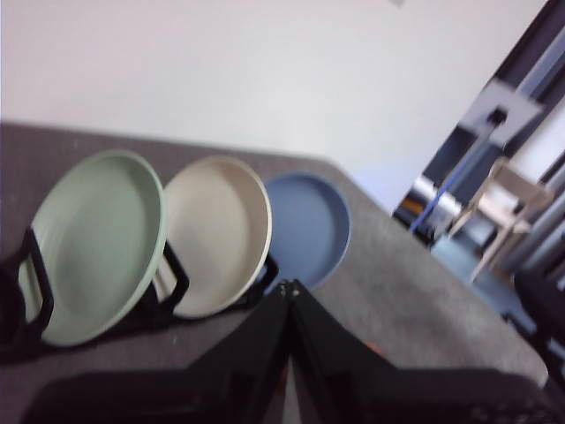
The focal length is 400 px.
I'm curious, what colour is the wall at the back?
Pale grey-white
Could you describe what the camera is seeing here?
Several plates stand on edge in a dark rack on a dark tabletop, with a pale wall behind them. Part of a dark gripper blurs across the bottom of the view. Off to the right, the background is out of focus and includes what looks like a wooden chair.
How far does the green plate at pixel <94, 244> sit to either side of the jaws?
left 20.9cm
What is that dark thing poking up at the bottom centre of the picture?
It looks like part of the robot's or hand-held gripper, close to the camera and blurred.
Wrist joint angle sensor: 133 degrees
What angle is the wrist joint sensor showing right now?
133 degrees
